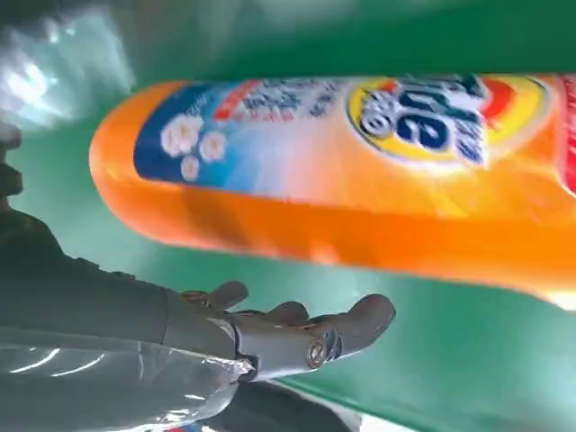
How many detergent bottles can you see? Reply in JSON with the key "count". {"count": 1}
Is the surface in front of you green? Yes, it's green.
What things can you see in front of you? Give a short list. An orange Tide bottle, a grey robotic hand, a green surface
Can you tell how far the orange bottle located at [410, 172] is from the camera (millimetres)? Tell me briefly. The camera is 126 millimetres from the orange bottle located at [410, 172].
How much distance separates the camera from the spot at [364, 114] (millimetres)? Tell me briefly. Around 136 millimetres.
